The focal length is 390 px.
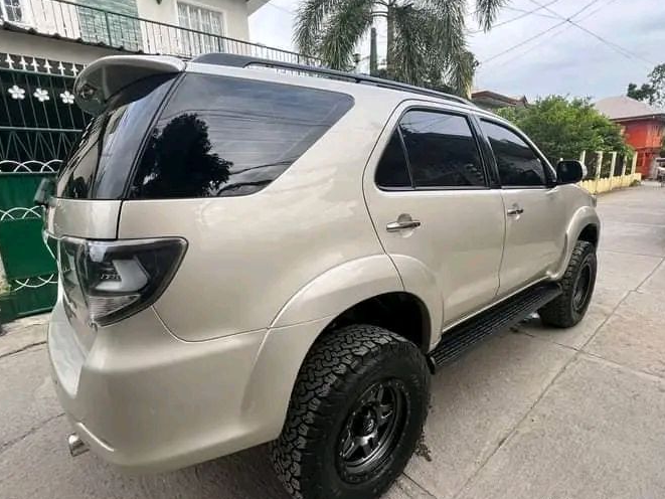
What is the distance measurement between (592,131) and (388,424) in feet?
50.4

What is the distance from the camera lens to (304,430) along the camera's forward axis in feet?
4.60

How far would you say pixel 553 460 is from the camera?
190 cm

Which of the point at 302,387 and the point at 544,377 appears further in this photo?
the point at 544,377

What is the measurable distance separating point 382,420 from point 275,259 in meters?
0.95

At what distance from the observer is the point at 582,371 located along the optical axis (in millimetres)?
2672

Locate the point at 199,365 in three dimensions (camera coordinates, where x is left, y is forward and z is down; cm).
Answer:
(40, 118, 35)

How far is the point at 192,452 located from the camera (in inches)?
48.6

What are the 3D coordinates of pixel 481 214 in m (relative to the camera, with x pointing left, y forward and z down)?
(-0.82, 2.15, -0.19)

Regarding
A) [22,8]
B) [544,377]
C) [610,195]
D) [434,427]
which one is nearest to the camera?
[434,427]

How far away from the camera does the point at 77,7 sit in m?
7.84

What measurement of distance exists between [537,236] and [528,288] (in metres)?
0.43

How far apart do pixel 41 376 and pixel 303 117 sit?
9.51 ft

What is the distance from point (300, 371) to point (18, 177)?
4.03 metres

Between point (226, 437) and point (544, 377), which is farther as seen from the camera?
point (544, 377)

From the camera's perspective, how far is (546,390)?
2.48 meters

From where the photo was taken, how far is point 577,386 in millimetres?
2500

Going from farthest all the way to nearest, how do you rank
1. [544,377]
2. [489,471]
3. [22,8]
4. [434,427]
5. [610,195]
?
1. [610,195]
2. [22,8]
3. [544,377]
4. [434,427]
5. [489,471]

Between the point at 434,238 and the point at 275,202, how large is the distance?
874 millimetres

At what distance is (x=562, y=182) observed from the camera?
2928 mm

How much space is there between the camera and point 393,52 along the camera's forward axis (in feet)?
29.5

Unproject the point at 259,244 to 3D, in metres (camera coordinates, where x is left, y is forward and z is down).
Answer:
(0.23, 1.24, -0.01)

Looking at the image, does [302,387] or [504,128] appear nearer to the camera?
[302,387]
